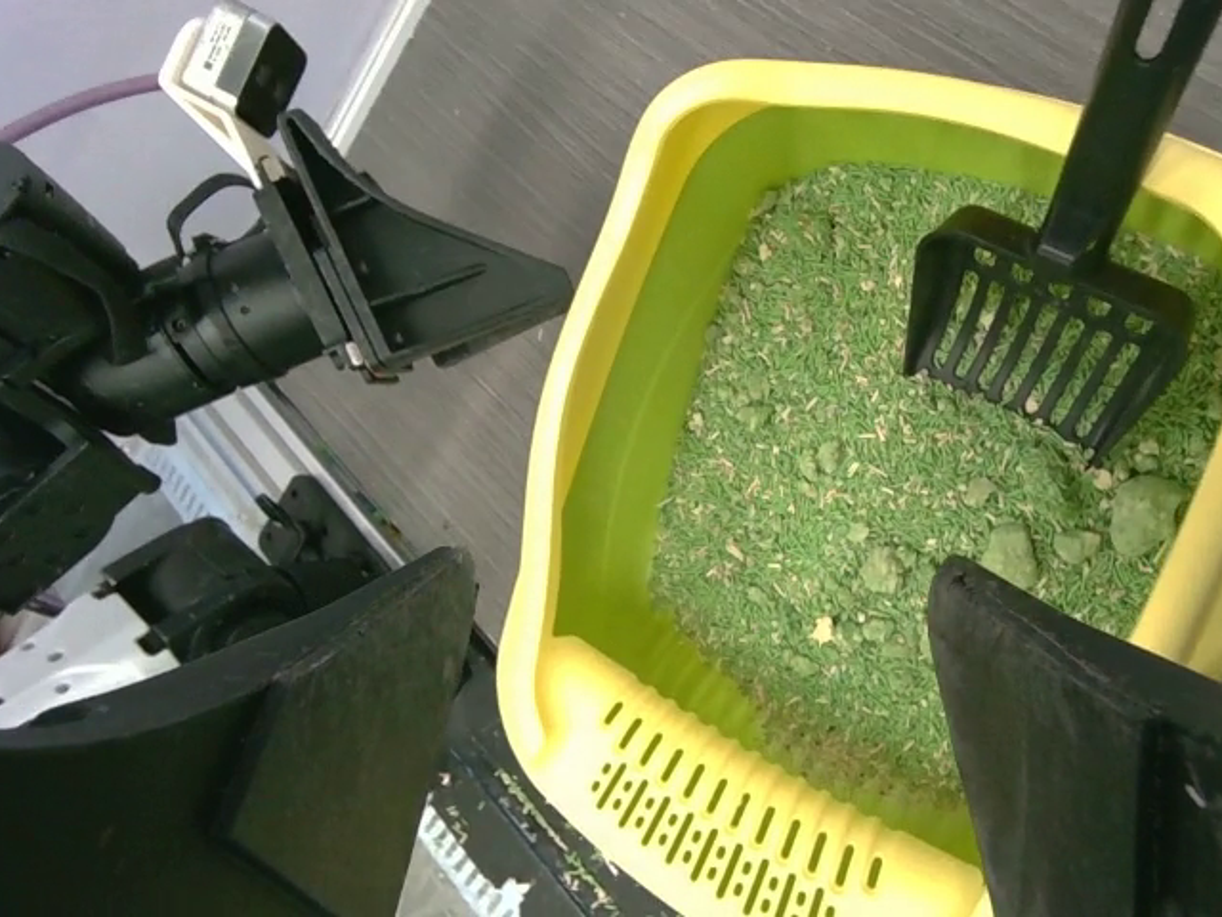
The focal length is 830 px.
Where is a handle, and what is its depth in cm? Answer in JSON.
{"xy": [1140, 85], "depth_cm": 20.2}
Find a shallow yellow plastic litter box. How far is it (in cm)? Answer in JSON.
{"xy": [634, 730], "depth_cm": 37.5}
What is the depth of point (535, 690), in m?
0.382
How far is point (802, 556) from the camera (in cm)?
41.7
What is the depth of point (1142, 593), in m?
0.353
